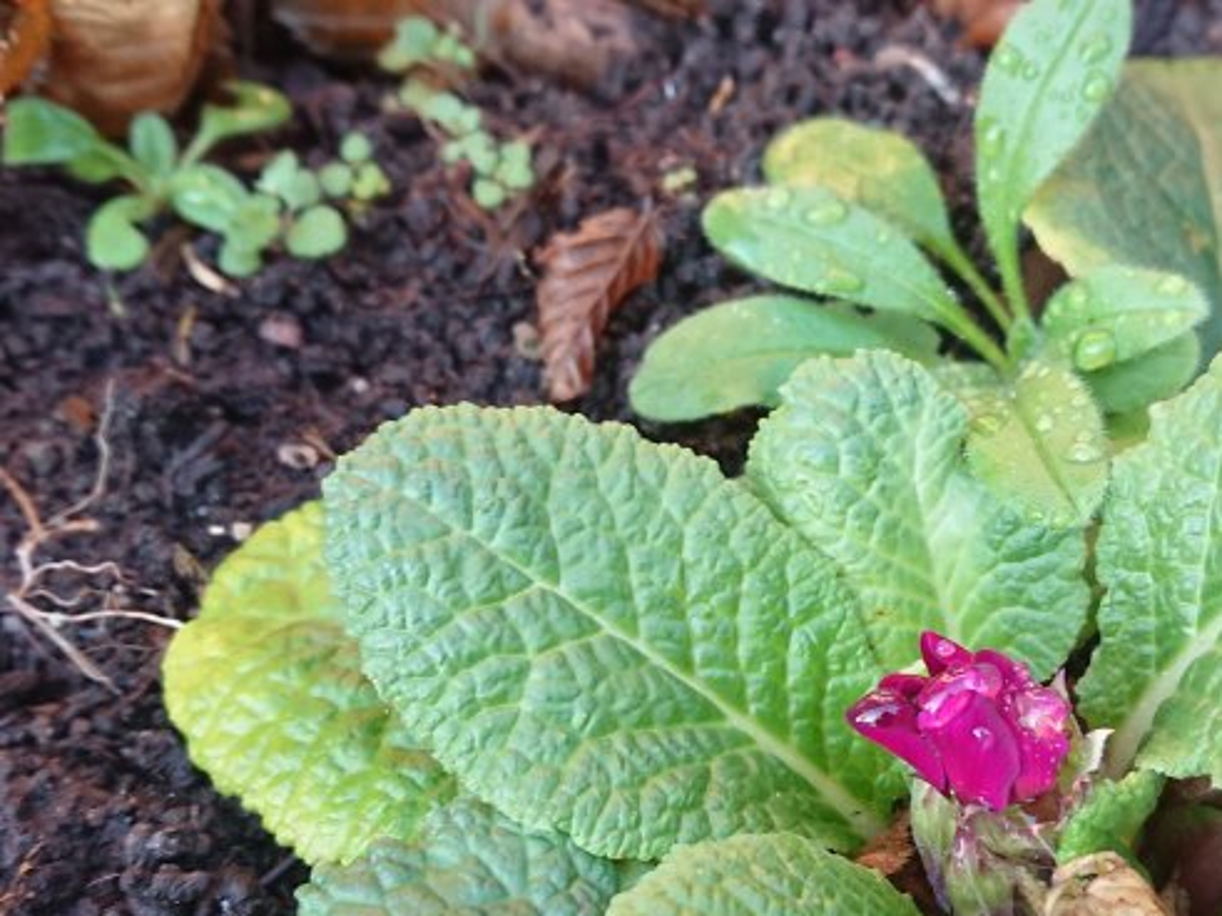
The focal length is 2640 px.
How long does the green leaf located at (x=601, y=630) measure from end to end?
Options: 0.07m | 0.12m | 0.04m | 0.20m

0.07m

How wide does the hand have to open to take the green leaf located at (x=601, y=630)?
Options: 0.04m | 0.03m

0.04m

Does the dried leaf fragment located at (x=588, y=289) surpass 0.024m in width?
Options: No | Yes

No

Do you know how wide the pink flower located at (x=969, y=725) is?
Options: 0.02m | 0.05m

0.02m

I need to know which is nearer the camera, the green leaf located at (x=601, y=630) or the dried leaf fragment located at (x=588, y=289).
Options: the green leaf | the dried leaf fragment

the green leaf

